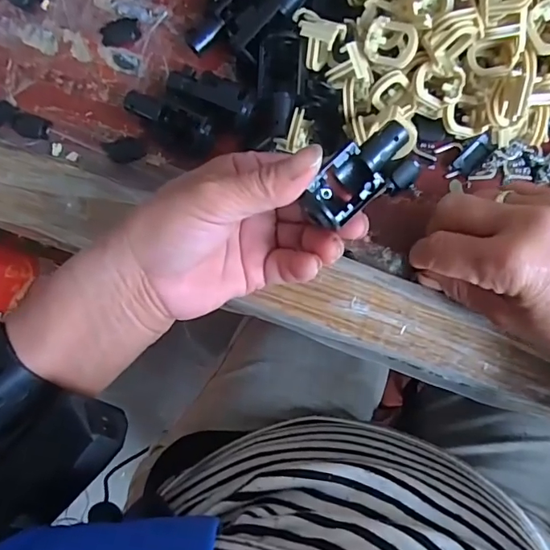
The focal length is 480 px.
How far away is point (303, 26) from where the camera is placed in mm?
250

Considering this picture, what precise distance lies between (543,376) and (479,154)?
126mm

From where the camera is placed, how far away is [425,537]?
23.1 centimetres

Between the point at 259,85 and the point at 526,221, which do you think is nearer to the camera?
the point at 526,221

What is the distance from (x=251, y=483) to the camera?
0.850 ft

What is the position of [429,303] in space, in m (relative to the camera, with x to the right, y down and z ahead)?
(0.084, 0.016, 0.263)

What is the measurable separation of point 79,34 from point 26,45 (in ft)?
0.11

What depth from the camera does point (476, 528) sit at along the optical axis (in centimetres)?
26.2

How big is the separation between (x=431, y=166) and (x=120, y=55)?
7.85 inches

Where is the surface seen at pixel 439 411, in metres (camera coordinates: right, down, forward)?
(0.146, 0.121, 0.429)

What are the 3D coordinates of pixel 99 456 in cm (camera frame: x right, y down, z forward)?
(-7.0, 7.3, 19.3)

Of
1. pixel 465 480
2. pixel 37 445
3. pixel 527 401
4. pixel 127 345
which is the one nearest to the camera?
pixel 37 445

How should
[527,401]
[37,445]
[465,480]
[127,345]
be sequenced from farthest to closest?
[465,480] > [527,401] > [127,345] > [37,445]

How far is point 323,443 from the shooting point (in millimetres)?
301

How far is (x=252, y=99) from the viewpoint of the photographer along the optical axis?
264 mm

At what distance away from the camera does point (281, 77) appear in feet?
0.90

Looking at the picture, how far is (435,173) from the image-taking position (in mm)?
280

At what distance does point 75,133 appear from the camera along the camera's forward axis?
29.5cm

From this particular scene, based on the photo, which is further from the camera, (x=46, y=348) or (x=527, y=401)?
(x=527, y=401)

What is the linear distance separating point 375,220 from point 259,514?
17.2 cm

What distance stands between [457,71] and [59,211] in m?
0.23

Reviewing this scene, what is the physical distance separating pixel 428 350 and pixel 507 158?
0.12 metres
